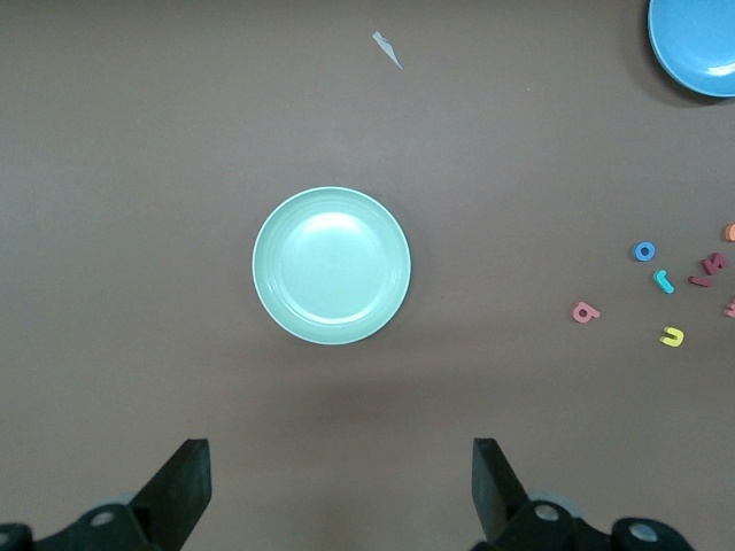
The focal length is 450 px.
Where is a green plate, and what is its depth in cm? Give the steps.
Location: (332, 266)
Edge pixels: (252, 266), (411, 266)
Apparent size = 411 - 252 = 159 px
Real size ≈ 19.8 cm
Distance from the camera = focal length · real size / apparent size = 450 · 19.8 / 159 = 56.0 cm
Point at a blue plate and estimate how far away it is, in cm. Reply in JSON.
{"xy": [701, 41], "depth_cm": 54.4}
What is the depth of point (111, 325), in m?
0.588
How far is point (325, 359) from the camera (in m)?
0.591
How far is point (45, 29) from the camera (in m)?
0.549
